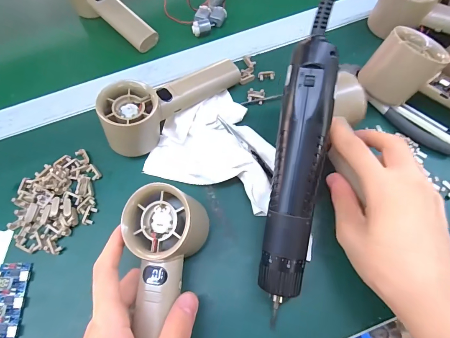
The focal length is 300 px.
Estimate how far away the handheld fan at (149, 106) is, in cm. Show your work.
Edge pixels: (95, 109), (240, 81)
True size ≈ 15.4 cm
Apparent size = √((240 − 95)² + (109 − 81)²) = 148 px
Distance = focal length × true size / apparent size = 300 × 15.4 / 148 = 31.2 cm
